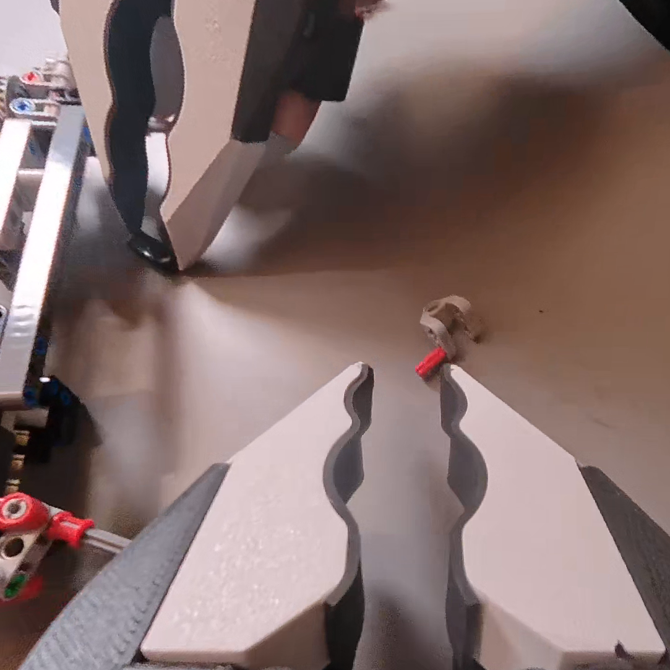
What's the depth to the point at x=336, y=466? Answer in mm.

96mm

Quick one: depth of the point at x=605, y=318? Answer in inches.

6.6in

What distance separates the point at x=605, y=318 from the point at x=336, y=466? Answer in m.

0.125m

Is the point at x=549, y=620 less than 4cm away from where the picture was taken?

no

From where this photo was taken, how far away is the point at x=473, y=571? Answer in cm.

6.7cm

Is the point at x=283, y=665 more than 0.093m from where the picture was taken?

no

